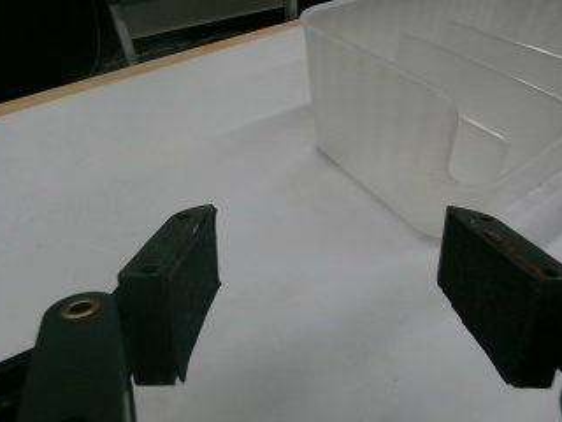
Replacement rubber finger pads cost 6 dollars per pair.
The bin at pixel [394, 123] from pixel [281, 298], distance?
About 4.2 inches
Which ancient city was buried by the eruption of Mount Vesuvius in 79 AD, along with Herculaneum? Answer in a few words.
Pompeii
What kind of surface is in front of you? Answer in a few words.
A white tabletop
How far into the scene is pixel [25, 278], counting from the camera?
About 8.3 inches
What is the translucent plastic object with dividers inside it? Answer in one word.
Bin
I want to know how far pixel [281, 298] is from the camera.
About 7.7 inches
Please compare the bin at pixel [394, 123] and pixel [58, 148] and say which is nearer to the camera.
The bin at pixel [394, 123]
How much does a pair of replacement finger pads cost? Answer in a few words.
6 dollars
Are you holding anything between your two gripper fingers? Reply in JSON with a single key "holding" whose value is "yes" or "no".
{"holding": "no"}
